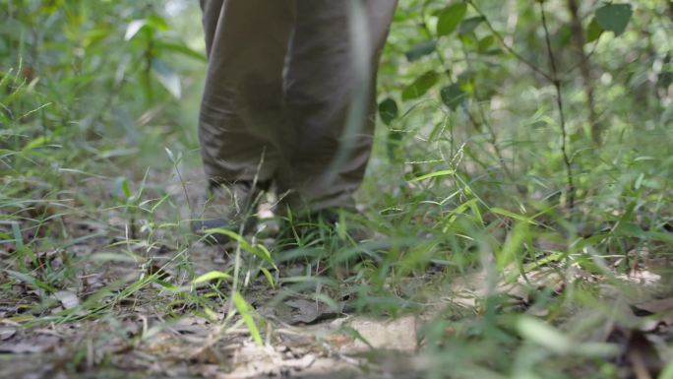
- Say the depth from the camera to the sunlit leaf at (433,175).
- Around 1.50 m
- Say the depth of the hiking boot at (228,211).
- Around 1.67 m
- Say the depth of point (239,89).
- Around 1.67 m
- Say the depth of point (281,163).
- Around 1.80 m
